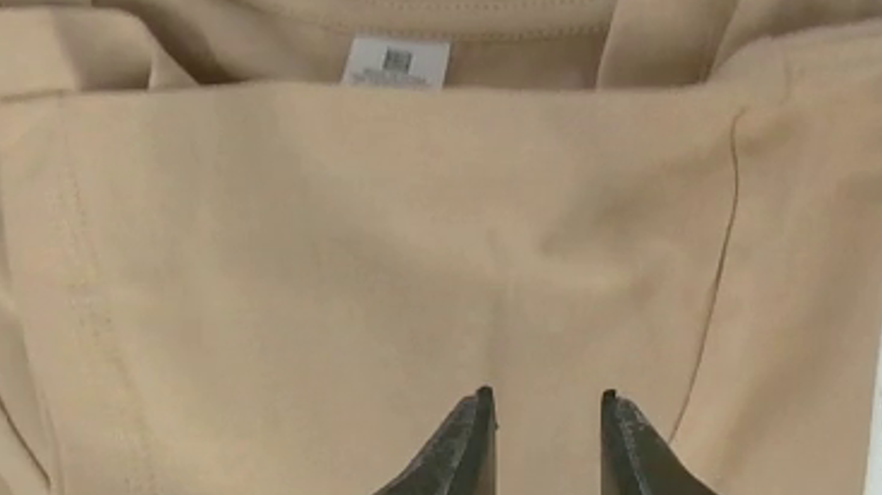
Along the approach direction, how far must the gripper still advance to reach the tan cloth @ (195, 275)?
About 7.5 centimetres along the axis.
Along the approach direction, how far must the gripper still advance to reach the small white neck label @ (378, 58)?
About 11.7 centimetres along the axis.
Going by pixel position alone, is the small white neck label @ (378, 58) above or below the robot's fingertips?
In the photo, the small white neck label @ (378, 58) is above the robot's fingertips.
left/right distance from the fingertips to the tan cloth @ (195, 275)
For the tan cloth @ (195, 275): 8.8 centimetres to the left.
